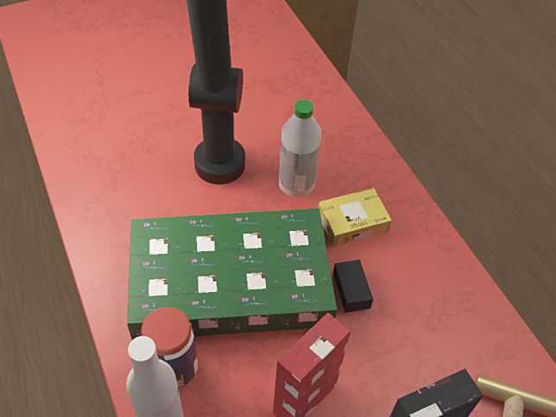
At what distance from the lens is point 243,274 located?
1009 millimetres

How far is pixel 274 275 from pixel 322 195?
22.4 cm

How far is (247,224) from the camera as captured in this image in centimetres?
106.5

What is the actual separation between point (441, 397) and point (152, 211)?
1.895 ft

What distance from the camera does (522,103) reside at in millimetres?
2450

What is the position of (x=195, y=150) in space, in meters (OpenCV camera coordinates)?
(-0.145, -0.102, 1.182)

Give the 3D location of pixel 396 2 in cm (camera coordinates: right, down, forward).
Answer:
(48.8, -85.0, 279.2)

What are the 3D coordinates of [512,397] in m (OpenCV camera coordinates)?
(0.322, 0.261, 0.942)

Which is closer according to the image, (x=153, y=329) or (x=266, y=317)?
(x=153, y=329)

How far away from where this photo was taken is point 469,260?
110.5 cm

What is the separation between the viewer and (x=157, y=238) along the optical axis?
1.04 metres

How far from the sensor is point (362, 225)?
1.10 m

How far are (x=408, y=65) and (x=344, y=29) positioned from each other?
385 mm

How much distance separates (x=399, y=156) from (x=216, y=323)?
48.2 centimetres

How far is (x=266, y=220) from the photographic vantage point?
107.2 cm

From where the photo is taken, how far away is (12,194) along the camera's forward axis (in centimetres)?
211.8

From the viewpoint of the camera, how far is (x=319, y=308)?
38.53 inches

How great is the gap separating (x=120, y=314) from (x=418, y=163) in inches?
57.50

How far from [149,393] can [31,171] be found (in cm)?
157.9
